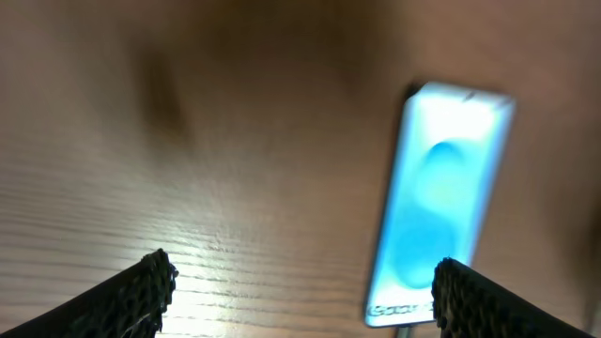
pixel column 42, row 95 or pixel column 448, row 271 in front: pixel column 448, row 271
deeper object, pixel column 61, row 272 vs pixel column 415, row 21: pixel column 415, row 21
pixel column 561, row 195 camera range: 24.0 cm
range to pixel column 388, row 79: 16.9 cm
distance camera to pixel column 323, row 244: 18.1 cm
